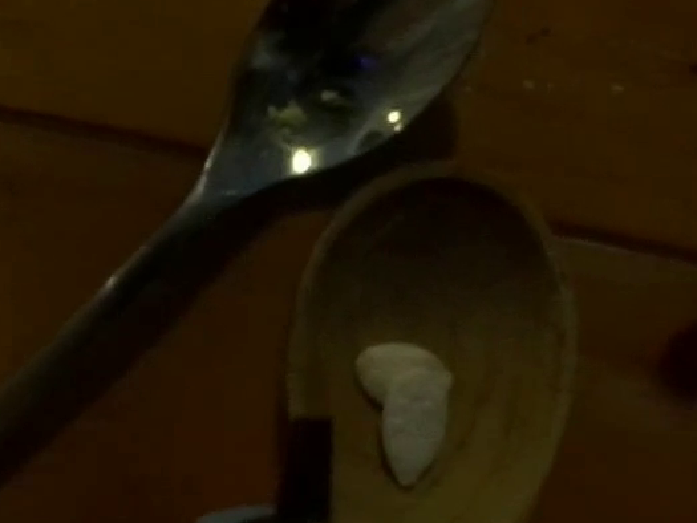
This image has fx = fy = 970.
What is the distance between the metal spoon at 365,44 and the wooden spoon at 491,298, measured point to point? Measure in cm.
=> 5.2 cm
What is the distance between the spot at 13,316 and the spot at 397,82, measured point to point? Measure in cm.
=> 7.8 cm
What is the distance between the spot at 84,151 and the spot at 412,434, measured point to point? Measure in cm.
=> 7.8 cm
